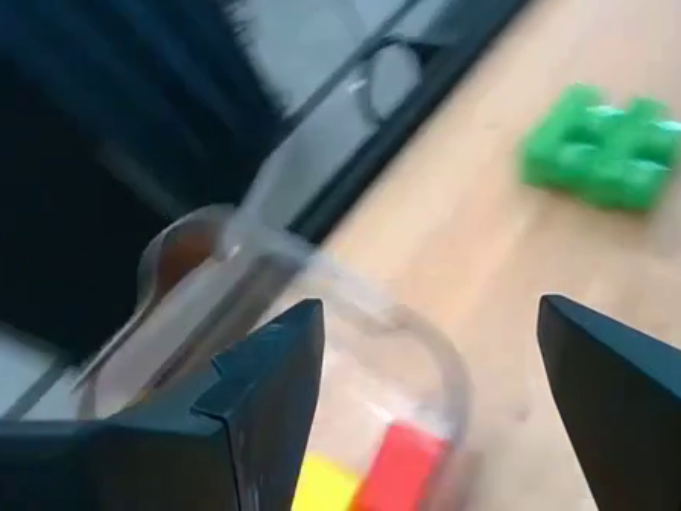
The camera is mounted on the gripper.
[request] If this image were a map with north pointing down, which of the green block located at (601, 151) or the small yellow block located at (327, 485) would lie further north?
A) the small yellow block
B) the green block
[reply] A
[request] To keep the green block located at (601, 151) from colliding with the small yellow block located at (327, 485), which sideways direction in the image should it not be moved, left or right?
A) right
B) left
[reply] B
[request] If the image is turned a quarter turn counterclockwise, does the small yellow block located at (327, 485) end up higher or lower than the green block located at (601, 151)?
A) lower
B) higher
[reply] A
